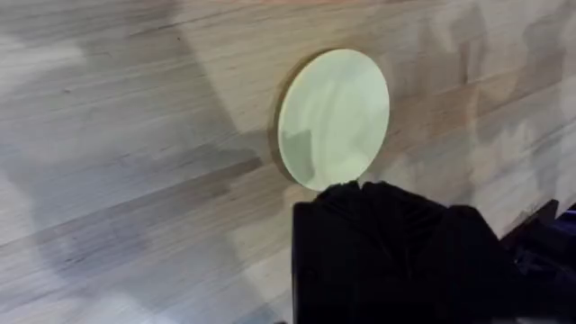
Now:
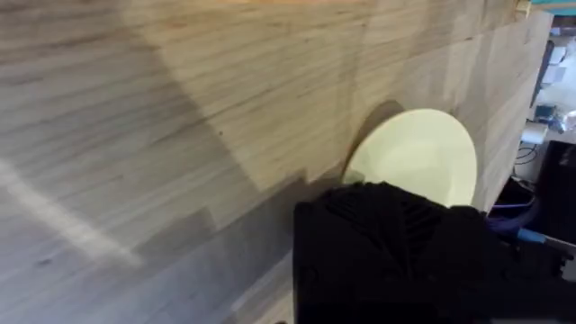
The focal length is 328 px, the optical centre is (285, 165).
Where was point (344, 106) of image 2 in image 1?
[300, 37]
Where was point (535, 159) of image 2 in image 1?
out of view
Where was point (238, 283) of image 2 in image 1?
[201, 155]
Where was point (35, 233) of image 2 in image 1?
[60, 74]
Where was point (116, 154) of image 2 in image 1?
[105, 38]
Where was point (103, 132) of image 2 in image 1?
[97, 24]
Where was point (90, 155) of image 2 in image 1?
[89, 35]
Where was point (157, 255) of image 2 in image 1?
[135, 111]
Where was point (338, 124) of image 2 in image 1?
[295, 52]
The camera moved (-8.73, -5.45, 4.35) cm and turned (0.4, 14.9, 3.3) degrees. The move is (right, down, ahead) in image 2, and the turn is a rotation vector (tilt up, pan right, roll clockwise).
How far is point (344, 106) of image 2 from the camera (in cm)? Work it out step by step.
Match in image 1: (300, 37)
Lens distortion: small
Without the rotation = (300, 37) rotated by (-0.4, -14.9, -3.3) degrees = (206, 38)
Disparity in x = 206 − 344 = -138 px
Pixels from centre = 206 − 285 = -79 px
Depth = (focal length × move right − pixels from centre × move ahead) / disparity = (328 × (-8.73) − (-79) × 4.35) / (-138) = (-2863.44 − (-343.65)) / (-138) = -2519.79 / (-138) = 18.3 cm
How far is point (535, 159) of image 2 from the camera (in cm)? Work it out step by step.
Match in image 1: out of view, so can't triangulate
Depth ≈ 224.3 cm
